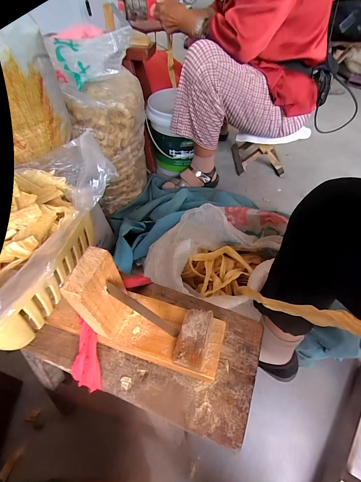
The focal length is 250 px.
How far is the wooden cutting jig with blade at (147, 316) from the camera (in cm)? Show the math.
Opposite edges: (66, 279), (217, 366)
Actual size: about 15.7 cm
Size in the image = sqrt((217 - 66)^2 + (366 - 279)^2) = 174 px
Distance from the camera = focal length * actual size / size in the image = 250 * 15.7 / 174 = 22.6 cm
